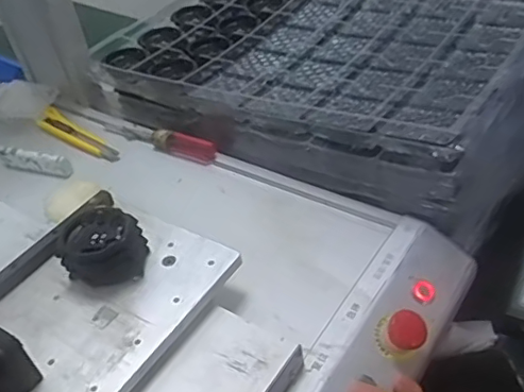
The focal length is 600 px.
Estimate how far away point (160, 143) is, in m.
0.60
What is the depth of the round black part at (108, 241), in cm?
43.6
